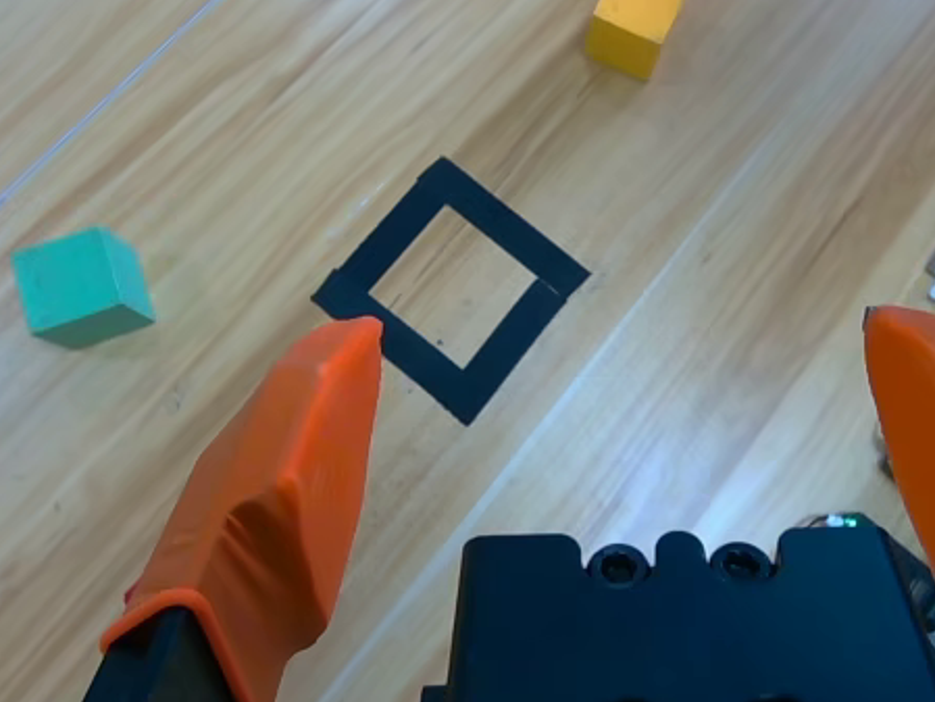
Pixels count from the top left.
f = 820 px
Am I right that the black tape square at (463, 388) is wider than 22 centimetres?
No

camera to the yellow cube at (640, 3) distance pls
~42.9 centimetres

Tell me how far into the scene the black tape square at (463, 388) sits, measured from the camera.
~41.1 centimetres

